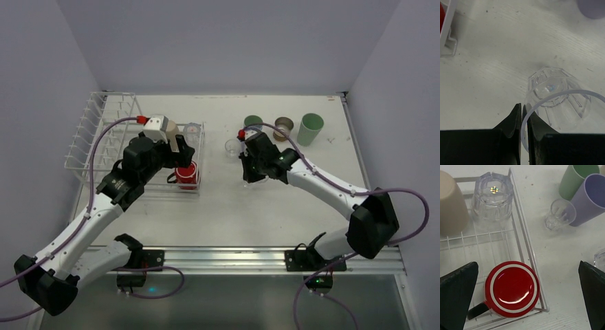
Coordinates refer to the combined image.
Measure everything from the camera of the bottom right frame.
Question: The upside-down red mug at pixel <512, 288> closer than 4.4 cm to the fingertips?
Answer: No

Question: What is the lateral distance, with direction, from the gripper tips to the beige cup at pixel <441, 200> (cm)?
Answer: 12.3 to the left

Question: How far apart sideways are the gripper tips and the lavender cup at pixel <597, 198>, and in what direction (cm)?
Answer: 16.1 to the right

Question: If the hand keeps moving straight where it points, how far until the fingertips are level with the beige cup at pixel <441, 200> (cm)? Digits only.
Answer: 12.5

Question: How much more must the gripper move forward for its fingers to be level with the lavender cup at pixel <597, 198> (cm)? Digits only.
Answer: 28.5

